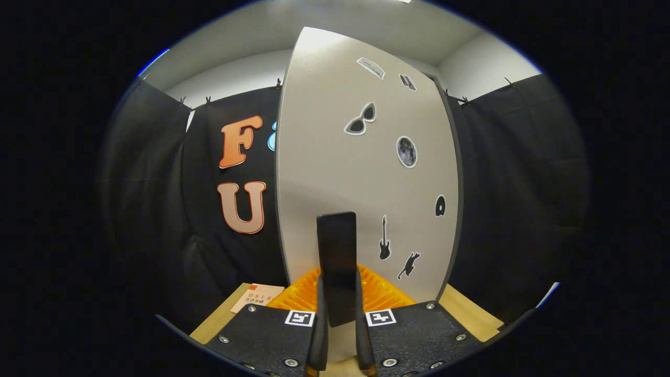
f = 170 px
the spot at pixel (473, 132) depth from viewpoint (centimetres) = 84.3
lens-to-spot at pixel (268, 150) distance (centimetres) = 74.8
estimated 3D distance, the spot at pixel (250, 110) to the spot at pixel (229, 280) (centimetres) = 113.8
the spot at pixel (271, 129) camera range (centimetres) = 75.2
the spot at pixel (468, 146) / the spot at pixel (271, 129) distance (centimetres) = 118.5
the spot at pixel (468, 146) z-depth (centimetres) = 85.1
